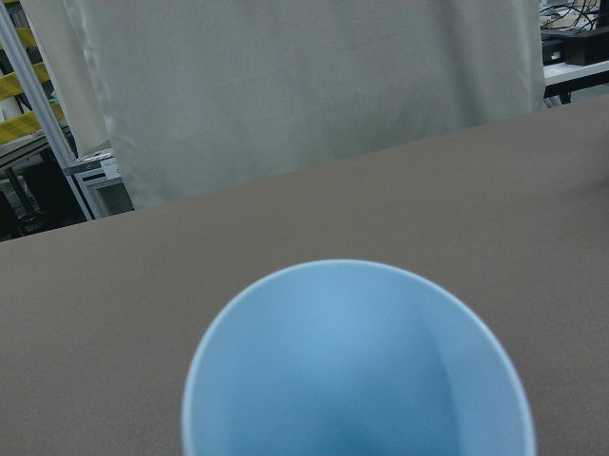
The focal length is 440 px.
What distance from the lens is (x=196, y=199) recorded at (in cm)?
52.2

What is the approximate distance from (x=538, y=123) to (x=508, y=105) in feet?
2.045

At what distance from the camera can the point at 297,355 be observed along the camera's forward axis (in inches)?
5.78

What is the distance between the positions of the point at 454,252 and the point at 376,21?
840mm

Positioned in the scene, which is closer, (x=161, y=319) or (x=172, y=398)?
(x=172, y=398)

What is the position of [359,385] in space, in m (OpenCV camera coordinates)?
(0.019, 0.054, 0.154)

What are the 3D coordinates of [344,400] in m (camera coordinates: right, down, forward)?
(0.014, 0.061, 0.158)

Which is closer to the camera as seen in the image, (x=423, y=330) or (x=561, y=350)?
(x=423, y=330)

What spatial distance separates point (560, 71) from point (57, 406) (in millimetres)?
1239

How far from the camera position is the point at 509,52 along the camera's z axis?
38.54 inches

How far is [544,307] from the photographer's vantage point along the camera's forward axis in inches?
8.81

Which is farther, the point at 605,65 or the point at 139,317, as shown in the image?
the point at 605,65

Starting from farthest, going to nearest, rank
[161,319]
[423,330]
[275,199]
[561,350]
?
1. [275,199]
2. [161,319]
3. [561,350]
4. [423,330]

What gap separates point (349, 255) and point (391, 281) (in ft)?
0.599

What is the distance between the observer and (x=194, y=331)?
28.1 centimetres

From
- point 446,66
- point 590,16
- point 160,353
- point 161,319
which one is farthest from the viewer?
point 590,16

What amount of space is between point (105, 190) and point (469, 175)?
103.5cm

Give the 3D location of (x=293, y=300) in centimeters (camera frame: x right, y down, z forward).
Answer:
(-0.4, 2.2, 14.2)

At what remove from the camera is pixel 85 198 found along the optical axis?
1135 millimetres

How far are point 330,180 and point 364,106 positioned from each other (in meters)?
0.641

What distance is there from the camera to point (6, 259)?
497 millimetres

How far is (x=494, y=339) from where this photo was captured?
4.60 inches

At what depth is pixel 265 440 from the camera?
0.468 feet
